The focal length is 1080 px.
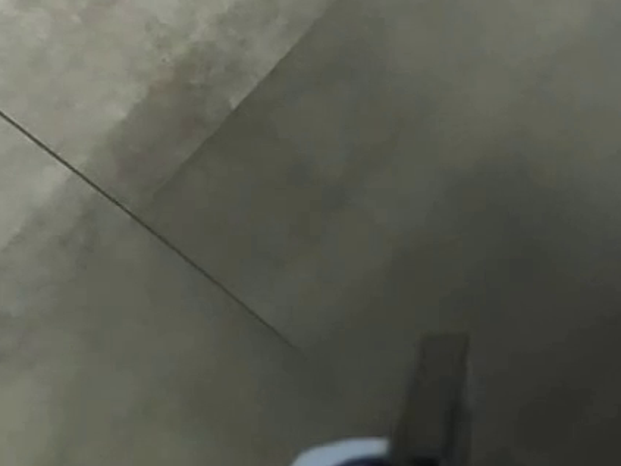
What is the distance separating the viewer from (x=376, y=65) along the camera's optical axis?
2.275 feet

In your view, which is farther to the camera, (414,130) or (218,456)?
(414,130)

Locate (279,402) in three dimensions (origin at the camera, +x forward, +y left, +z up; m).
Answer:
(0.522, 0.013, -0.079)

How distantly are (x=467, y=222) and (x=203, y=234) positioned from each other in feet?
0.849

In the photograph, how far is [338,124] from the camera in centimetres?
67.3

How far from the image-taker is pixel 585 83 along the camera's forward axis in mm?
503

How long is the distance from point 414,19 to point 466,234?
245 millimetres

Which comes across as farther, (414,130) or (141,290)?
(141,290)

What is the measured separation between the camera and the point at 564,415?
1.223 ft

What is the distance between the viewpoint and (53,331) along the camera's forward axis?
2.625 ft

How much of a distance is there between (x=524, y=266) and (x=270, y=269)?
0.659 feet

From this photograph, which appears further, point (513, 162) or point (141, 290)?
point (141, 290)

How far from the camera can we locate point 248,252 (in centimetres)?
65.1

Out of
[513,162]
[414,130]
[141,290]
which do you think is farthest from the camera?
[141,290]

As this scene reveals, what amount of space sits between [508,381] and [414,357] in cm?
6.2

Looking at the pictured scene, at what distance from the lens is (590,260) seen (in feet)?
1.365

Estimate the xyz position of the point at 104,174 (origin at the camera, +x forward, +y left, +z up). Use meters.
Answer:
(0.911, 0.156, 0.047)

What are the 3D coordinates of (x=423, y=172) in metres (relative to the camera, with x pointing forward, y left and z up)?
(0.562, -0.058, 0.031)

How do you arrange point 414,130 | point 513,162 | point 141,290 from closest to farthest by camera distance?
point 513,162 → point 414,130 → point 141,290

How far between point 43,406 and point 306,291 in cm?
23.2

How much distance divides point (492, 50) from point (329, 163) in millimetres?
121

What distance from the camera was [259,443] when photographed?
512mm

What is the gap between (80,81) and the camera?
2.912ft
